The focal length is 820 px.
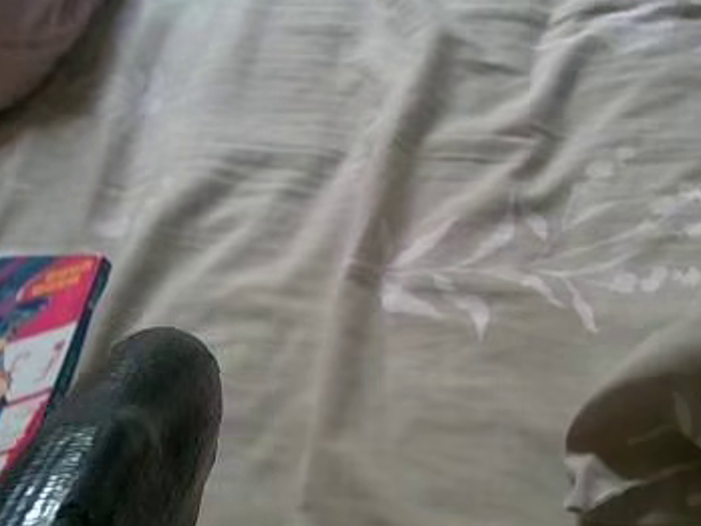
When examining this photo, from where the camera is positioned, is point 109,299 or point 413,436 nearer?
point 413,436

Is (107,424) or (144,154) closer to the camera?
(107,424)

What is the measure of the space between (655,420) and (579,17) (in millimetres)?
352

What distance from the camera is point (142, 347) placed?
9.1 centimetres

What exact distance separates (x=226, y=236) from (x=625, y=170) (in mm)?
247

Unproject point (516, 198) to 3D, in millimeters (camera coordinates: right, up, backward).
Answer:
(100, 38, -486)

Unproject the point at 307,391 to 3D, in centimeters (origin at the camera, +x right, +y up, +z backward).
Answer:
(-2.3, -6.8, -42.1)

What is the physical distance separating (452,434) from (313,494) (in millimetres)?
74

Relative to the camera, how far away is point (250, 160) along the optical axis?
54.7cm

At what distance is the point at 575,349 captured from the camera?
411mm

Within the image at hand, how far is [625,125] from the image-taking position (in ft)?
1.673

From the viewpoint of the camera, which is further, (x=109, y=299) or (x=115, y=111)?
(x=115, y=111)

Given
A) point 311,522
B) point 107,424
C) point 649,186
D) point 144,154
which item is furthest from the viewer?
point 144,154

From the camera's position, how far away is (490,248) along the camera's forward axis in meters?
0.464

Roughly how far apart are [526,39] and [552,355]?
0.878ft

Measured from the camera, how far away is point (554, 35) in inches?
22.75

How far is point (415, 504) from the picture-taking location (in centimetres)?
36.9

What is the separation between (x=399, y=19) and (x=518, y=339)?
11.84 inches

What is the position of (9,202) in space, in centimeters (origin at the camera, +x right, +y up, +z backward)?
(-23.0, 3.9, -56.3)

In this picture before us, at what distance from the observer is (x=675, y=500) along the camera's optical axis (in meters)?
0.338

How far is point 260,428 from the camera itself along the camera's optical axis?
0.412 m

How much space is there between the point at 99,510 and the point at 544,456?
338 mm

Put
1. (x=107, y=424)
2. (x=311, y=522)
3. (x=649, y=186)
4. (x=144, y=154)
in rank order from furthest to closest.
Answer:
(x=144, y=154) → (x=649, y=186) → (x=311, y=522) → (x=107, y=424)
